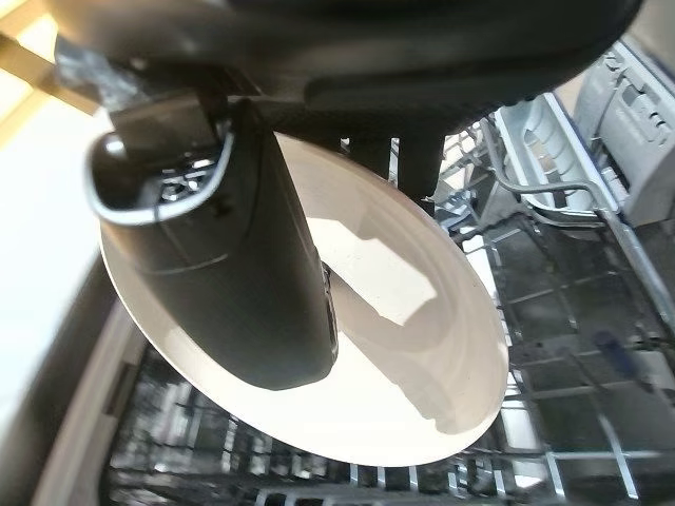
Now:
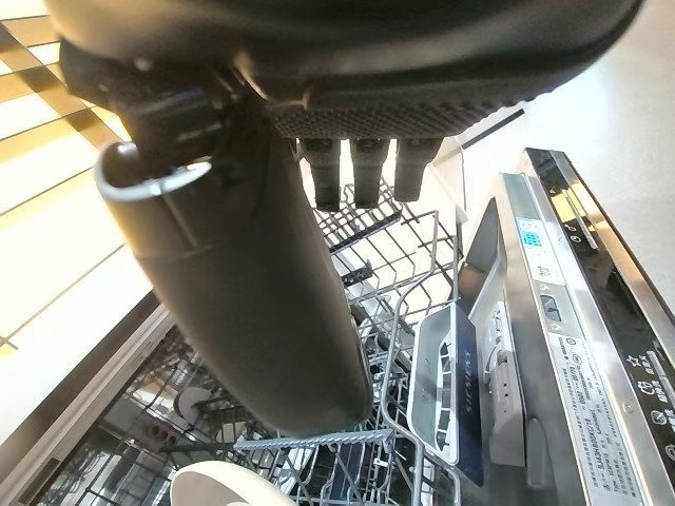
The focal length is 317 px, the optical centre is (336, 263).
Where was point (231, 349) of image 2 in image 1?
on the gripper
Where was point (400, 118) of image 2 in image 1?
on the gripper
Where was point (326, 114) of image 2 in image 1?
on the gripper
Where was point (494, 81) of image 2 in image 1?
on the gripper
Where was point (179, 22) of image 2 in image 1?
on the gripper
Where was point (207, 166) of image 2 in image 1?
moved
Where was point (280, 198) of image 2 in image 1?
on the gripper
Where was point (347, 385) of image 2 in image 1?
on the gripper
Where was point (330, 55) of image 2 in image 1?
on the gripper
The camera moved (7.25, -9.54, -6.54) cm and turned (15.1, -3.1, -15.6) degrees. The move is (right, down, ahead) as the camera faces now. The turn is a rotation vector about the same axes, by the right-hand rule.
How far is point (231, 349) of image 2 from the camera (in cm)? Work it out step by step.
In image 1: it moves with the camera, so can't triangulate
Depth by eye ≈ 6.5 cm
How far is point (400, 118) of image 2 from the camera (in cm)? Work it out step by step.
In image 1: it moves with the camera, so can't triangulate
Depth by eye ≈ 6.7 cm
